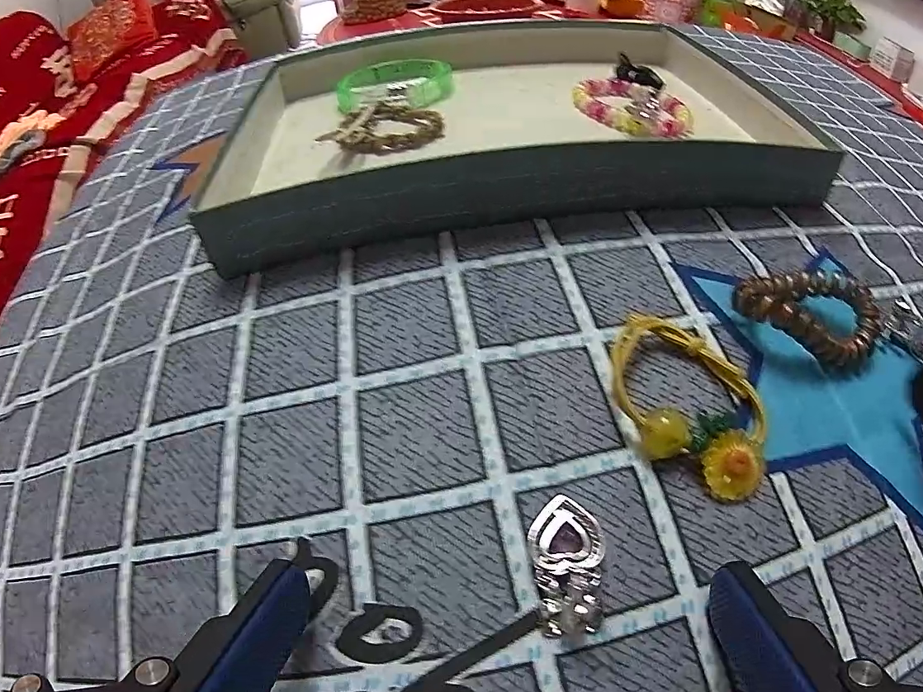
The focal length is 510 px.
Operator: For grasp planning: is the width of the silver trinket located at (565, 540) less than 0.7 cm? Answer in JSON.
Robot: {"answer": false}
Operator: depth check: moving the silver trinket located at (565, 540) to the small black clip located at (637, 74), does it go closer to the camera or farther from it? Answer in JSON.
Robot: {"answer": "farther"}
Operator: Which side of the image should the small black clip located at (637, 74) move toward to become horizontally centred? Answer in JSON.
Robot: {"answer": "left"}
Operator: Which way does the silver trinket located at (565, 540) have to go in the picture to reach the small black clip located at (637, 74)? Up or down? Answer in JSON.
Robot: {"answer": "up"}
